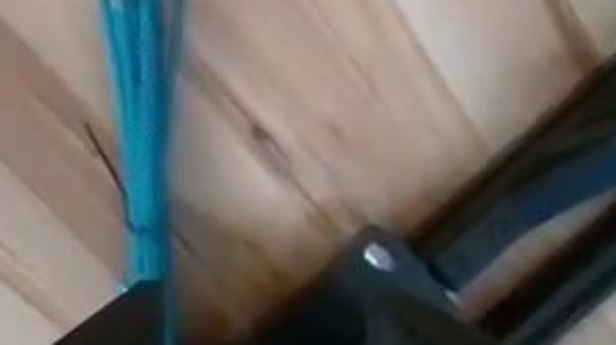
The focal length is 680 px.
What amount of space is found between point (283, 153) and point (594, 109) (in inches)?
4.90

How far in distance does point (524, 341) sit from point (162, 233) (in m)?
0.156

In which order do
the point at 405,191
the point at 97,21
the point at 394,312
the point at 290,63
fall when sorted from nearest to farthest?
the point at 394,312 → the point at 97,21 → the point at 290,63 → the point at 405,191

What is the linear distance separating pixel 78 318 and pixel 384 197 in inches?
5.15

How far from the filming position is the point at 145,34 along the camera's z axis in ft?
0.736

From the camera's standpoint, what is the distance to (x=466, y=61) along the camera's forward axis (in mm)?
276

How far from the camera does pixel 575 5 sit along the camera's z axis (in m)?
0.284

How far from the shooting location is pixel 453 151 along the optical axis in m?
0.284

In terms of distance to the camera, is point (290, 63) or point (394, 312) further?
point (290, 63)

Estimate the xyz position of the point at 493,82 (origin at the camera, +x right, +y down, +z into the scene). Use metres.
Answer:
(0.072, -0.035, 0.282)

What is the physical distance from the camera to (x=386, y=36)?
0.265 meters

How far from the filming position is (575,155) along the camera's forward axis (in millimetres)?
264

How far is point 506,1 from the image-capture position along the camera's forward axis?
0.903 ft

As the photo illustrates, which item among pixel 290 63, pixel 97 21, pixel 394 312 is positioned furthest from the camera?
pixel 290 63

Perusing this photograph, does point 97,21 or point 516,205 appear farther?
point 516,205

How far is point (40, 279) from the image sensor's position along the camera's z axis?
0.247 metres

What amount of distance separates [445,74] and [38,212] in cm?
16.5

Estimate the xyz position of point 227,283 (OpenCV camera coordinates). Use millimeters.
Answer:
(-33, 44, 268)

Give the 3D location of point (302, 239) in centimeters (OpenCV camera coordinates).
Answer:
(-0.3, 2.7, 27.3)

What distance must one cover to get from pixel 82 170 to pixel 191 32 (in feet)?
0.211

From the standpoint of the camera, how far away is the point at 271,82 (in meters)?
0.256

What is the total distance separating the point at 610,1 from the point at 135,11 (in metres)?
0.189

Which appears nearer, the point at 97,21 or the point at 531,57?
the point at 97,21
